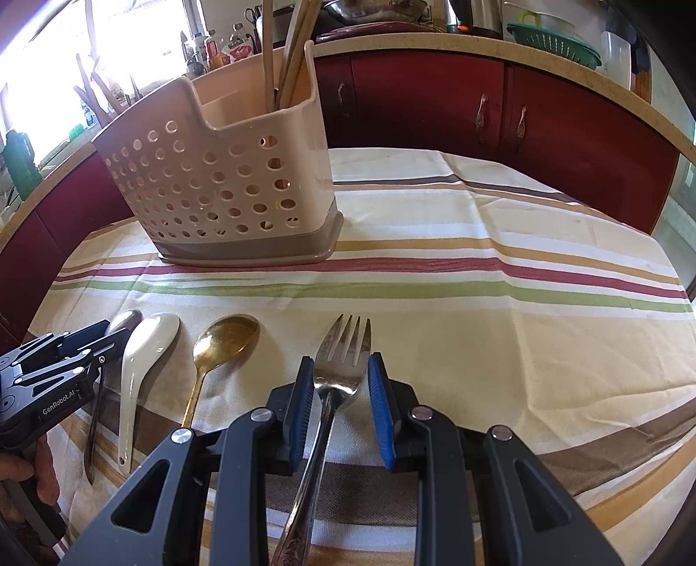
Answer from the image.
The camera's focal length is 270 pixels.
Operator: How far does the camera sit from point column 506, row 213? [cm] Round it.
Robot: I'd say 20 centimeters.
Operator: In this picture, how far from the camera is point column 156, row 212? [cm] Round it.
Robot: Point column 156, row 212 sits about 17 centimeters away.
Operator: Please report the distance between the lens and point column 356, row 203. [cm] Round it.
Robot: 23 centimeters or so.
Operator: What's the depth to point column 530, row 199? [cm] Round it.
Robot: Roughly 22 centimeters from the viewpoint.
